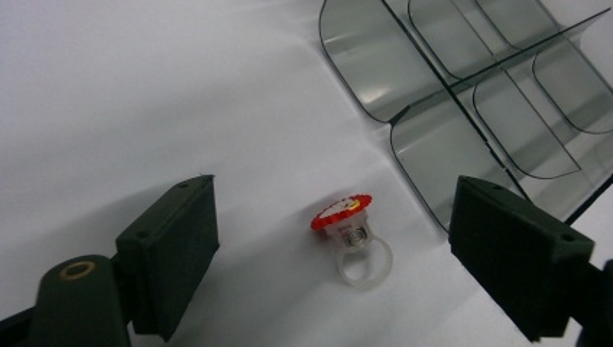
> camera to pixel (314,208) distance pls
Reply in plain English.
From the viewpoint of this photo, pixel (314,208) is 13cm away.
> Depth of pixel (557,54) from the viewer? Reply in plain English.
The distance between the lens and pixel (557,54) is 20cm.
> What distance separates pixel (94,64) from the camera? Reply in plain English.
In camera coordinates, pixel (94,64) has a depth of 12cm.
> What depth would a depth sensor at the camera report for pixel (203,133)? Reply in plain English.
From where the picture was taken, pixel (203,133) is about 13cm away.
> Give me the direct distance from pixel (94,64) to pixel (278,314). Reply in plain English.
distance from pixel (94,64) to pixel (278,314) is roughly 12cm
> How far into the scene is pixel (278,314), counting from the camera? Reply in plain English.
The scene depth at pixel (278,314) is 11cm.
